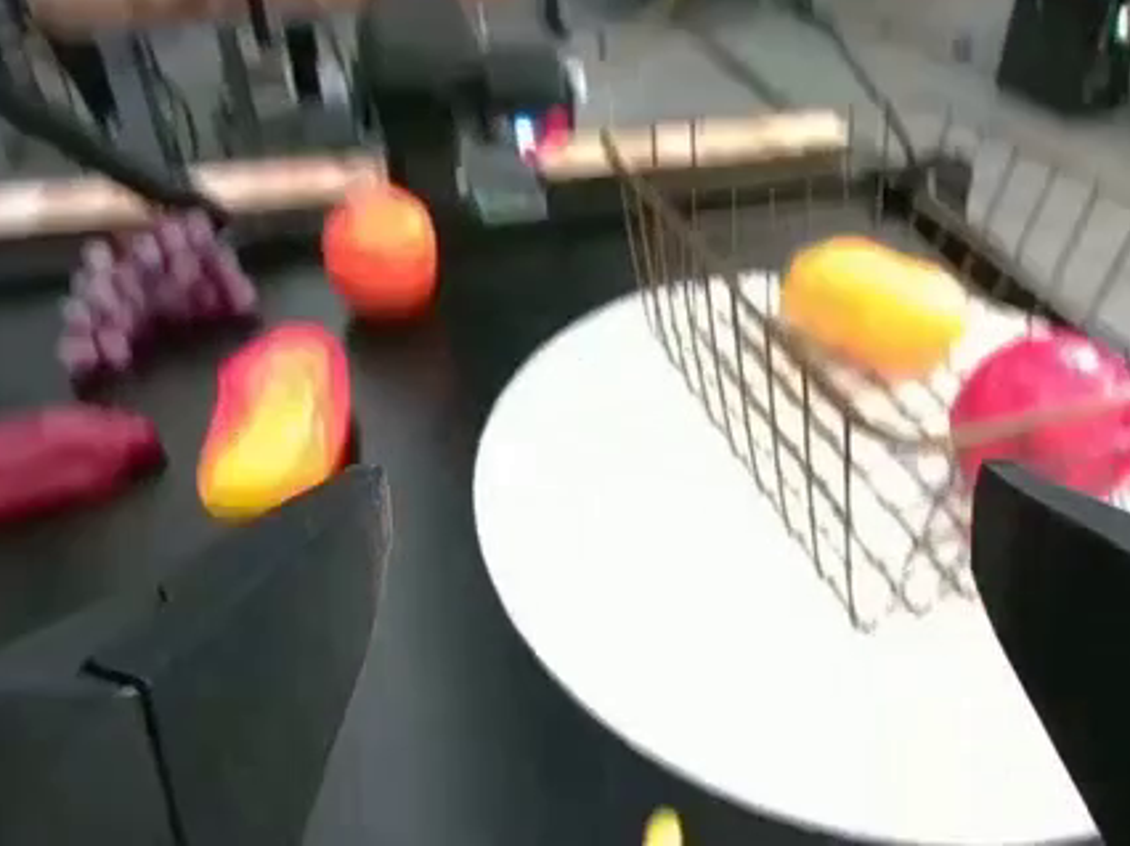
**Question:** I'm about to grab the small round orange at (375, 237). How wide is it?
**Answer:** 0.065 meters.

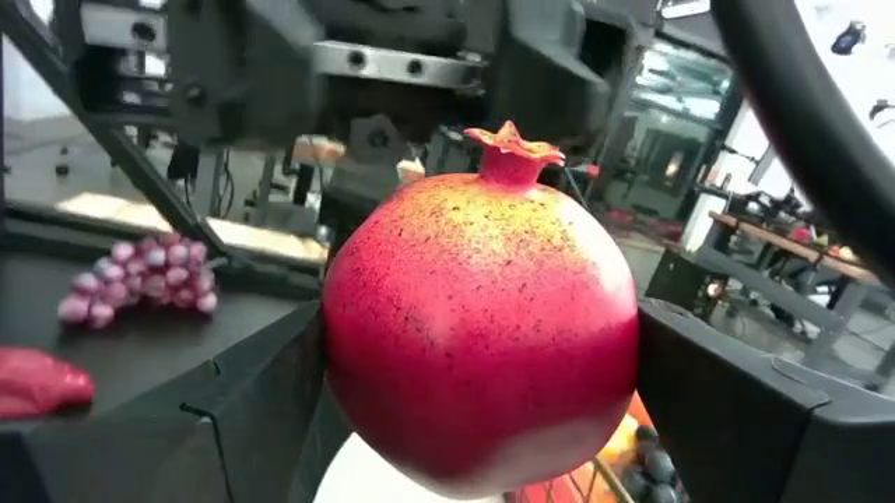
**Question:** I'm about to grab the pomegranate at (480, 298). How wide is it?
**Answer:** 0.067 meters.

